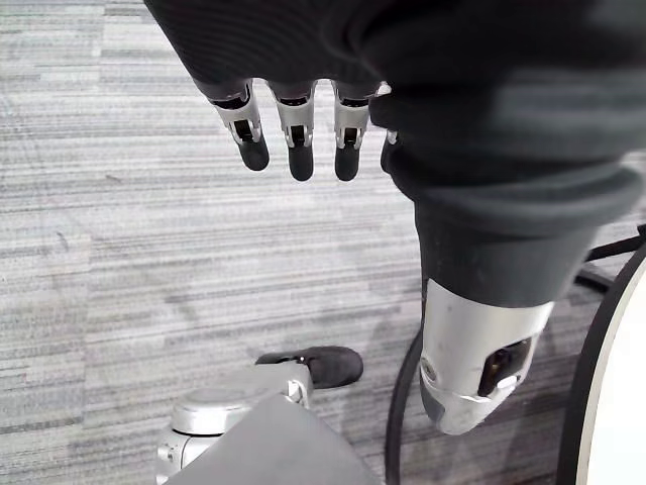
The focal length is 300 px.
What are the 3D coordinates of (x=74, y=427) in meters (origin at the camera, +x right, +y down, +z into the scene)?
(-0.400, 0.272, 0.465)

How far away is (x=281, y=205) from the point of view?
23.58 inches

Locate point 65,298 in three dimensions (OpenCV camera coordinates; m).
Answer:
(-0.447, 0.078, 0.505)

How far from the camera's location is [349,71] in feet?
0.275

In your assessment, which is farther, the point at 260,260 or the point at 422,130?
the point at 260,260

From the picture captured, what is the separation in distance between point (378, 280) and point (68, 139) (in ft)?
2.101

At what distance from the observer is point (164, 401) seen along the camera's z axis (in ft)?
1.610

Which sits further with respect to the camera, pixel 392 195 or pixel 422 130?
pixel 392 195

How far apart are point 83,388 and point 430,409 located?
59.0 cm

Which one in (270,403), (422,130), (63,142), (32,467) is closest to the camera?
(422,130)

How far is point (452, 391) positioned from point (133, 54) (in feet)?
2.723

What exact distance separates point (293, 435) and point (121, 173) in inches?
23.26

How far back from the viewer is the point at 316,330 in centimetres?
54.9

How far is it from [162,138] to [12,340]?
1.379 feet

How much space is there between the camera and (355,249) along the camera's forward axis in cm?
59.9

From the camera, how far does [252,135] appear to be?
16.0 cm

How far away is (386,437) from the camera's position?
0.518 metres

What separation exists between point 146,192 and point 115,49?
1.080 ft

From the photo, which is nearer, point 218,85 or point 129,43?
point 218,85

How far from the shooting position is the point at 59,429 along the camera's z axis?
0.461m

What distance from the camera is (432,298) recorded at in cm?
8.5

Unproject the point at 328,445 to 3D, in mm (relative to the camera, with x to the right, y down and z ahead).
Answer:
(-2, 116, 183)

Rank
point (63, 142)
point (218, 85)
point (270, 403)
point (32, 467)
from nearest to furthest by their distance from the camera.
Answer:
1. point (218, 85)
2. point (270, 403)
3. point (32, 467)
4. point (63, 142)
